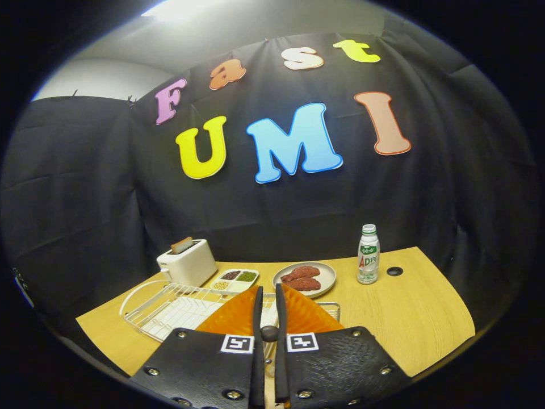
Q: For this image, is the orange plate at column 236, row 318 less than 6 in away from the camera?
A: Yep
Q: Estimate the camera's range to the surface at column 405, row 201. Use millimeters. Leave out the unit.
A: 549
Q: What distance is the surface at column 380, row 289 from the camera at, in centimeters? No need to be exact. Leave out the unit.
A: 37
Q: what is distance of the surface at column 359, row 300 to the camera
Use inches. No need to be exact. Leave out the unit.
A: 14
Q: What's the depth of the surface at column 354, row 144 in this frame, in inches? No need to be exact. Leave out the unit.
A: 22
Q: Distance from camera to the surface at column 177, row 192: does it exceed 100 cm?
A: Nope
